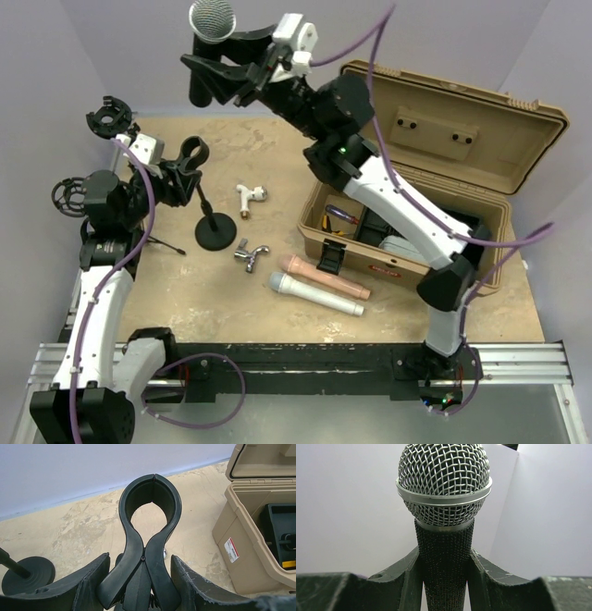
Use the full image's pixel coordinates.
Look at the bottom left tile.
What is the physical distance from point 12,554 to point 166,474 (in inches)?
22.82

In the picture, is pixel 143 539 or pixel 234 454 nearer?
pixel 234 454

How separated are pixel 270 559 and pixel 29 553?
21.61 inches

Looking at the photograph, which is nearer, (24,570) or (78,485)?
(24,570)

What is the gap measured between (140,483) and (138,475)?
1.845 ft

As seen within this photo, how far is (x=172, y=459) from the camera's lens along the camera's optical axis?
67.7 cm

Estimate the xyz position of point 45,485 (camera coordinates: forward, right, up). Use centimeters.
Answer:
(52.3, -31.6, 13.0)

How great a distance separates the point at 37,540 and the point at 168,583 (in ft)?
1.610

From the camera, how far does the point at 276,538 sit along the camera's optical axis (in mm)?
417

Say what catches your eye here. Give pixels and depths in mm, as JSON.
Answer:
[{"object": "clip", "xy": [150, 510], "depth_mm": 571}]

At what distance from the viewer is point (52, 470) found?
50.2 cm

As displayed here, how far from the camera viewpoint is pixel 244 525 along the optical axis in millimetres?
346

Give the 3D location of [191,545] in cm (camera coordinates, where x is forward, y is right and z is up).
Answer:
(49.6, 12.8, -5.3)

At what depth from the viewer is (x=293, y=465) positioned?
16.71 inches

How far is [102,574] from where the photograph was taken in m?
0.118

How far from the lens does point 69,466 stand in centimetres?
51.7

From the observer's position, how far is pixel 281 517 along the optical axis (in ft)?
1.571

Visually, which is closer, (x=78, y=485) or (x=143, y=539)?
(x=143, y=539)
